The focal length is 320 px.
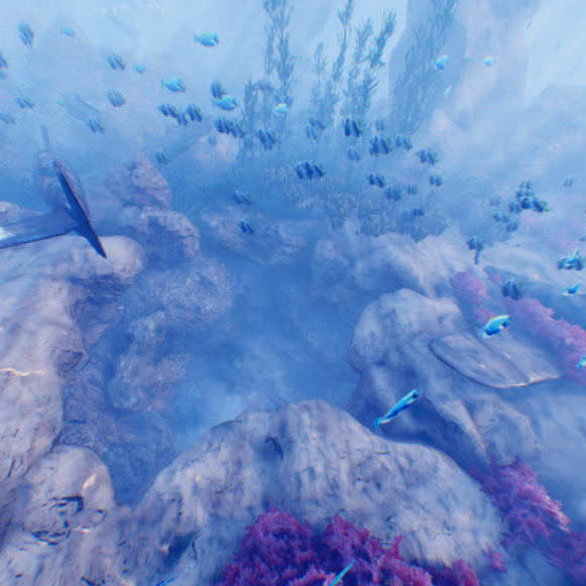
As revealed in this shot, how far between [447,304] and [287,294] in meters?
6.03

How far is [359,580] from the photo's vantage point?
4506 millimetres

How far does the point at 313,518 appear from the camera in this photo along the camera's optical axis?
577 cm

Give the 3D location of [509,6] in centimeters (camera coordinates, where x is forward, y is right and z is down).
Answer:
(1933, 1274, -1681)

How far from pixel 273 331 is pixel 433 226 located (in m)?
8.42

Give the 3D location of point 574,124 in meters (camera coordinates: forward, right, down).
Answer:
(18.97, 16.29, -9.73)

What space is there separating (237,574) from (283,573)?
2.21 ft

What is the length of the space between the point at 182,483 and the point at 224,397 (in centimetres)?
1200

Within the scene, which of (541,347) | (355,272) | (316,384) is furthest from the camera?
(316,384)

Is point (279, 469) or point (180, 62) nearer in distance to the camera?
point (279, 469)

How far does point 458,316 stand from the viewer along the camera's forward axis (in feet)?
32.3

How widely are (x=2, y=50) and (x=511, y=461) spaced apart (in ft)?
124

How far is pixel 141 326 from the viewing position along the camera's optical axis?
1001cm

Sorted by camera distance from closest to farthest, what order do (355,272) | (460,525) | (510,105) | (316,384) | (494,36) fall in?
(460,525)
(355,272)
(316,384)
(494,36)
(510,105)

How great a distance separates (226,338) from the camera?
45.5ft

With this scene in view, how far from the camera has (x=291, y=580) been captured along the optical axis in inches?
182

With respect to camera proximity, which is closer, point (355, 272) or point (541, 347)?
point (541, 347)

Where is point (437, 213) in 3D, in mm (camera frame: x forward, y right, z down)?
(13853, 6139, -3380)

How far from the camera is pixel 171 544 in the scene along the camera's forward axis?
18.2 feet

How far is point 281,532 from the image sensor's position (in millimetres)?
5368

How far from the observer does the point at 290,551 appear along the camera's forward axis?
198 inches

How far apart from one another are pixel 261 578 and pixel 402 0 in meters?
88.8

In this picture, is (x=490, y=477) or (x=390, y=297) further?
(x=390, y=297)
